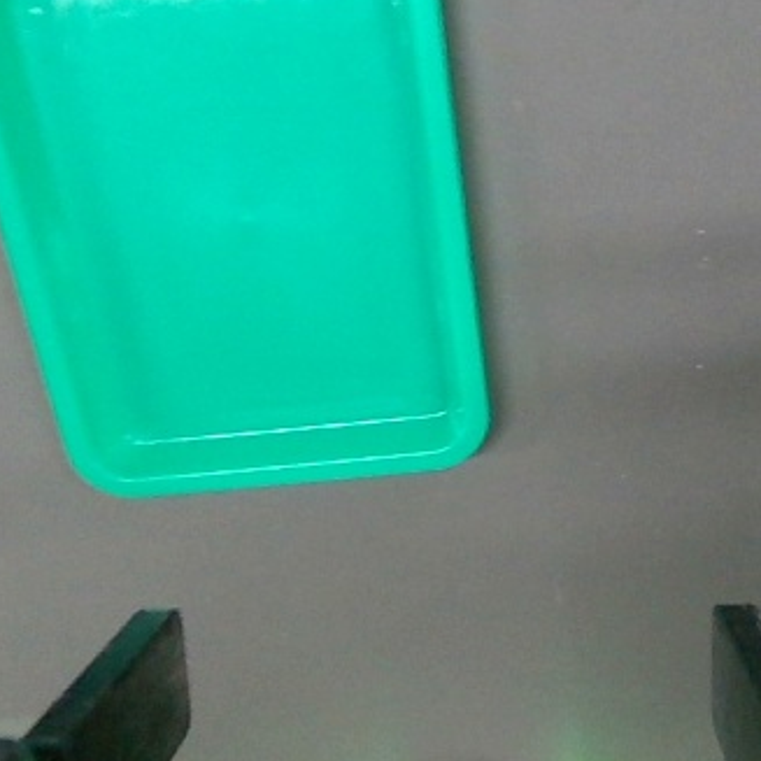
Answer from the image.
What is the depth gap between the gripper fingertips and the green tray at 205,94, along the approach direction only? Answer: 36.4 centimeters
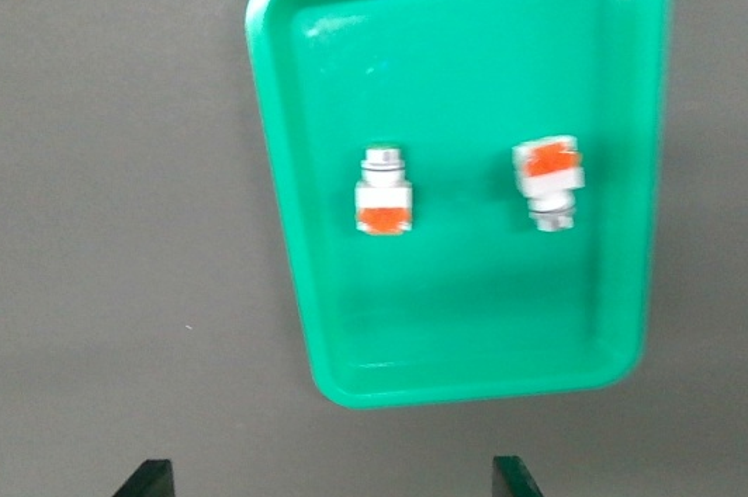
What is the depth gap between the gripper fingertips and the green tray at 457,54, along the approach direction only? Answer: 22.6 centimeters
